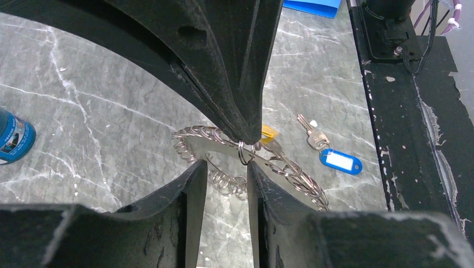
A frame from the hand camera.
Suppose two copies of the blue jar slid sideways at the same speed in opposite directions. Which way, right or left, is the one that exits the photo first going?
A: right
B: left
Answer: B
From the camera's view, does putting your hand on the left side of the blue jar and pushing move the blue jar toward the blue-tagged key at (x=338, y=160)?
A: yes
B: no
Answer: A
